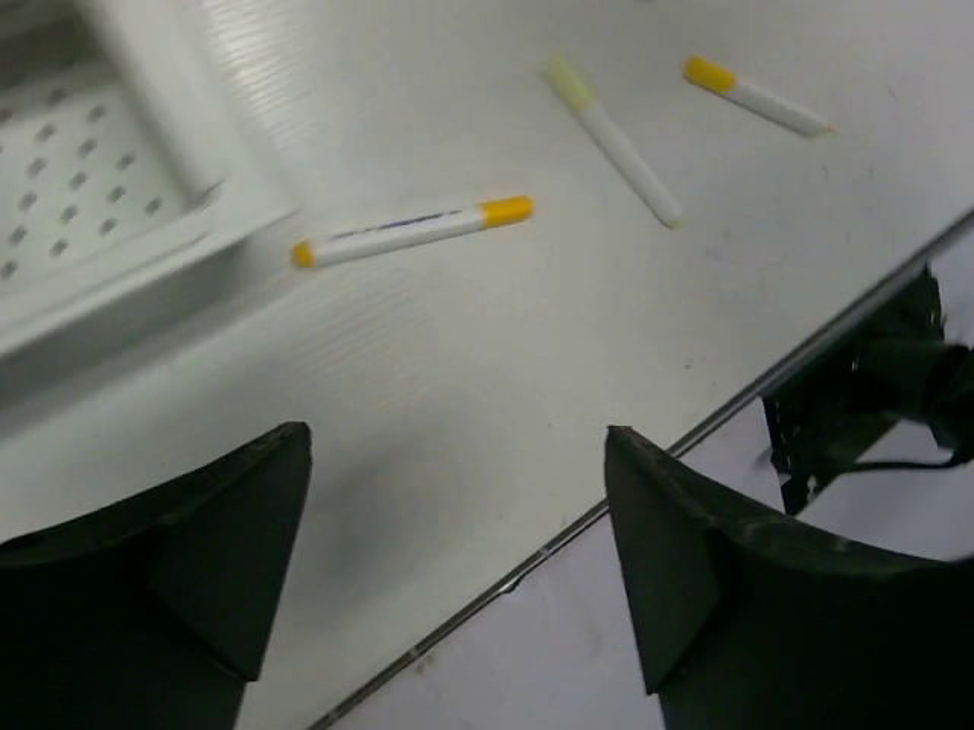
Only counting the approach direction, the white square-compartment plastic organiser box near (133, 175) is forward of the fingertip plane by 0.111 metres.
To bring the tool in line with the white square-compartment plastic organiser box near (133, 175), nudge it left.
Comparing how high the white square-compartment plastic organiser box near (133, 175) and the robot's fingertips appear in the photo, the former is higher.
